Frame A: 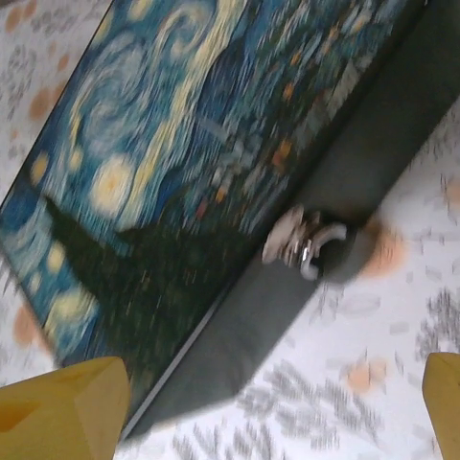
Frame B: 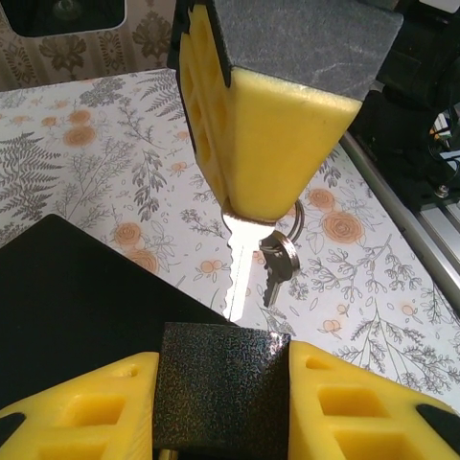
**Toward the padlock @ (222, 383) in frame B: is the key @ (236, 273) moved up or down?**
down

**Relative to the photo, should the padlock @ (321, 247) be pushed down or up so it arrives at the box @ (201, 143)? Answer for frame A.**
up

